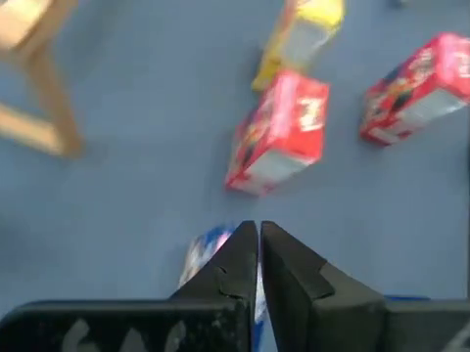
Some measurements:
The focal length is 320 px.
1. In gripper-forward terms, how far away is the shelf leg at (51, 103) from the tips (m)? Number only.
0.123
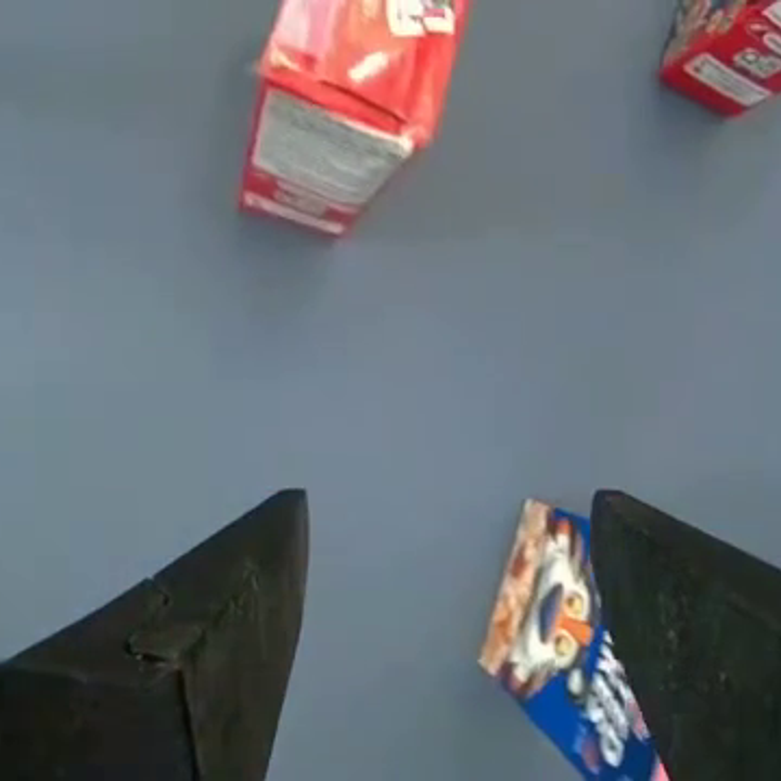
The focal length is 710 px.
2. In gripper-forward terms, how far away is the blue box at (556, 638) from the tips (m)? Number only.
0.097
